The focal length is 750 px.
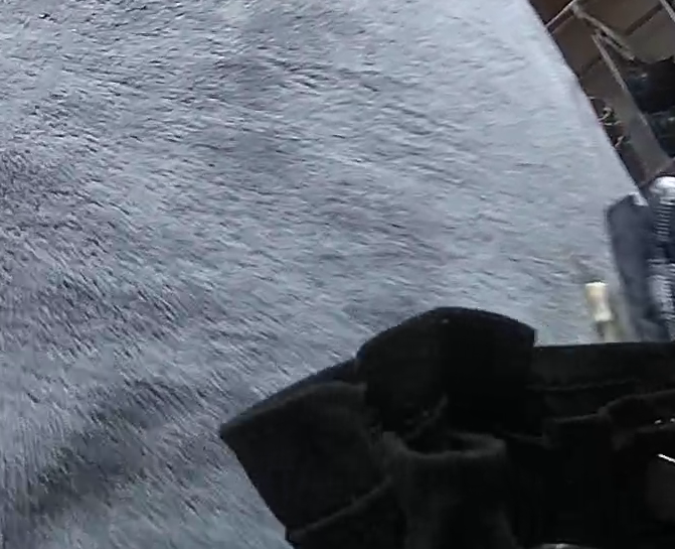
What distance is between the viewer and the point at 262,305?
0.219 metres

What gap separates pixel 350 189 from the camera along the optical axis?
27.9cm

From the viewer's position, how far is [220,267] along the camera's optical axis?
0.218m

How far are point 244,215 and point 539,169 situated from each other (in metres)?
0.220

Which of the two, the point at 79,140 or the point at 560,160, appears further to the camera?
the point at 560,160

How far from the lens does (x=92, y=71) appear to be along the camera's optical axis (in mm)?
231

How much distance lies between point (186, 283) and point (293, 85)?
12.2cm

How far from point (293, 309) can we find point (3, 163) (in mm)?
96

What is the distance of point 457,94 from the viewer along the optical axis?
389 millimetres

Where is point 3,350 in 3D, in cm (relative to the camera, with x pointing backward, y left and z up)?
(-16.0, 7.7, -1.6)

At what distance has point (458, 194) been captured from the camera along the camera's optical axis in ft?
1.072

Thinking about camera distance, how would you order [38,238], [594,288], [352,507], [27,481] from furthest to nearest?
[594,288] → [38,238] → [27,481] → [352,507]

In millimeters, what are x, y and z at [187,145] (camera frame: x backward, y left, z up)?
(-239, 49, 42)

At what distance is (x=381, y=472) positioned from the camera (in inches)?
3.47

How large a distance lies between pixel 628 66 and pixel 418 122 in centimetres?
109.9

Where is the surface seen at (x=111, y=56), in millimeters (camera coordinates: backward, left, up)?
(-240, 78, 74)

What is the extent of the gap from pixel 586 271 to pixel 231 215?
20.8 centimetres

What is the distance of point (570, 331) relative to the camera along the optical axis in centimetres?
32.2

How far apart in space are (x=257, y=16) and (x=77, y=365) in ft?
0.632

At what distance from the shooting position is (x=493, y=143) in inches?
15.08

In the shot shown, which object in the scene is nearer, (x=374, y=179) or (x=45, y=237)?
(x=45, y=237)

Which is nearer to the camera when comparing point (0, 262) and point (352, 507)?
point (352, 507)

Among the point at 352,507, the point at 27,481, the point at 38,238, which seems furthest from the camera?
the point at 38,238
